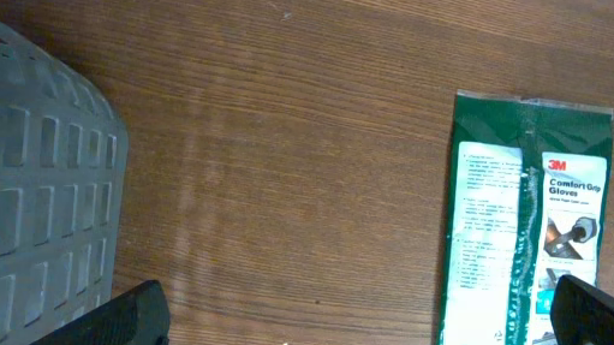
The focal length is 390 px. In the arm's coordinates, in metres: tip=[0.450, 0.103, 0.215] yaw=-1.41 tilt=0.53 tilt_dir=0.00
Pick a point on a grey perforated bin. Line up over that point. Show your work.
Grey perforated bin: pixel (51, 125)
Going straight down, the gripper lands at: (335, 222)
Gap right in the image ≈ -0.151 m
Gap up in the image ≈ 0.058 m
Image right, in the arm's axes = (cos(yaw), sin(yaw)) = (cos(-1.41), sin(-1.41)) = (0.160, -0.987)
Image up, in the arm's axes = (-sin(yaw), cos(yaw)) = (0.987, 0.160)
Move = gap right * image right + gap up * image up = -0.151 * (0.160, -0.987) + 0.058 * (0.987, 0.160) = (0.033, 0.158) m
Goal = tip + move = (0.450, 0.103) + (0.033, 0.158) = (0.483, 0.261) m
Length of the move = sqrt(0.033^2 + 0.158^2) = 0.161 m
Lined up before moving (within 0.02 m)? 0.161 >= 0.02, so no
